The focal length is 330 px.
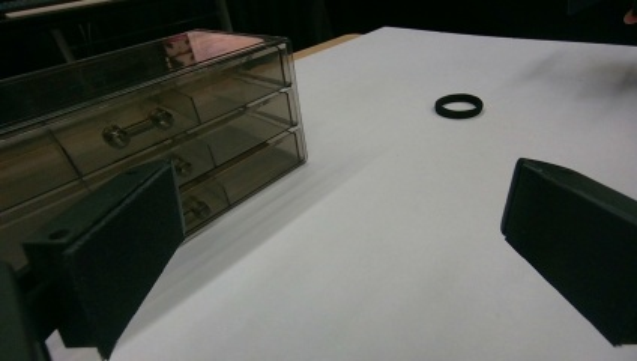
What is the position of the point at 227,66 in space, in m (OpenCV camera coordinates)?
(-0.058, -0.073, 0.209)

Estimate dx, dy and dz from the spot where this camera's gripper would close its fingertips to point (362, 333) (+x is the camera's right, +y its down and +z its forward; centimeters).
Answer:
(1.2, 7.3, 4.8)

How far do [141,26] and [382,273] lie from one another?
5.927 ft

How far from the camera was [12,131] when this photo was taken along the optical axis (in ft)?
0.485

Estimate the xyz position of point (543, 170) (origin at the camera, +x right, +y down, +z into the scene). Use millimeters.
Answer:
(54, -2, 78)

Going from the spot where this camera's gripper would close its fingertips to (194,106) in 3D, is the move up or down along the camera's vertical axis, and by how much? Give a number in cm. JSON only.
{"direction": "up", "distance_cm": 4.8}

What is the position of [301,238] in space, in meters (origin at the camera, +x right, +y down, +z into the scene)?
(-0.012, 0.038, 0.217)

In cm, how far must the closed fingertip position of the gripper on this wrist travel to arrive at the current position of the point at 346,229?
11.3

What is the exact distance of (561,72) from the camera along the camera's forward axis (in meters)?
0.397

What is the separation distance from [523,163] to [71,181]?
0.657ft

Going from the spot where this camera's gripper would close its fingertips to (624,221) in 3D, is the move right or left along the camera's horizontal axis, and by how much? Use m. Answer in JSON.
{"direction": "right", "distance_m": 0.048}

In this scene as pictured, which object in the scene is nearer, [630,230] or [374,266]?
[630,230]

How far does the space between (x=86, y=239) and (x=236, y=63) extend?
0.178 metres

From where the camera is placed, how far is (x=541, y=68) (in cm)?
41.7

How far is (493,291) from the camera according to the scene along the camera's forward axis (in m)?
0.170

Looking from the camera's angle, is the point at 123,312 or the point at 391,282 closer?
the point at 123,312

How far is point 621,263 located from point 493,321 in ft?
0.370

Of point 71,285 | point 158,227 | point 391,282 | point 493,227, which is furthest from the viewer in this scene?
point 493,227

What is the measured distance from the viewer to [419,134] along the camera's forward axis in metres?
0.314

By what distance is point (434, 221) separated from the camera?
21.7 centimetres

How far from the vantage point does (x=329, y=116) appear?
0.370 meters

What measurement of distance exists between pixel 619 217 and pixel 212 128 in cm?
20.5

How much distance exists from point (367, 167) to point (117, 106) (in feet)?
0.603

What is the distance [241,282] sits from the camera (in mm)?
194

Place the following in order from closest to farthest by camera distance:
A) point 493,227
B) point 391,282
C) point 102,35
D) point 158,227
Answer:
point 158,227
point 391,282
point 493,227
point 102,35

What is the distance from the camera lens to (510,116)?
1.060ft

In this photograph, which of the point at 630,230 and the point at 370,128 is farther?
the point at 370,128
